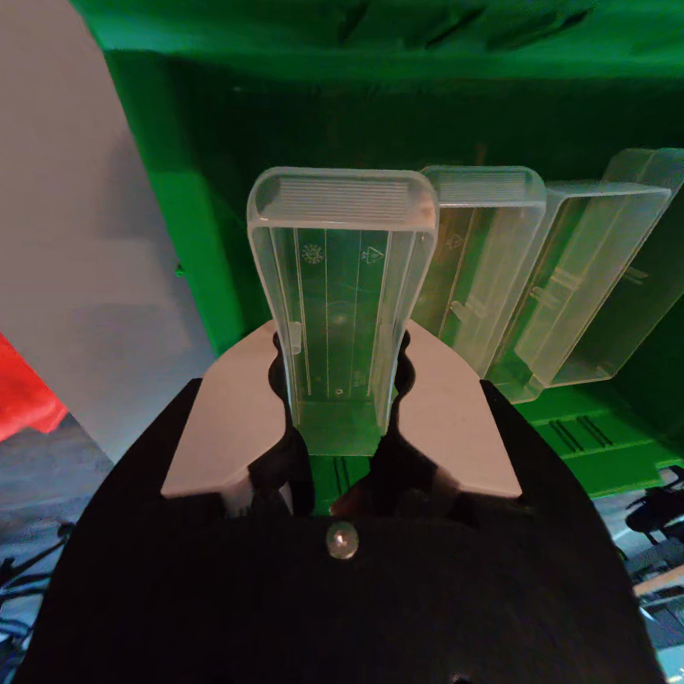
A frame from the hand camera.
> How much distance separates the camera from point (638, 555)?
about 1565 millimetres
> What is the depth value of point (127, 86)?
about 72 millimetres
> Which would the camera see as farther away: point (359, 286) or point (461, 439)?
point (359, 286)
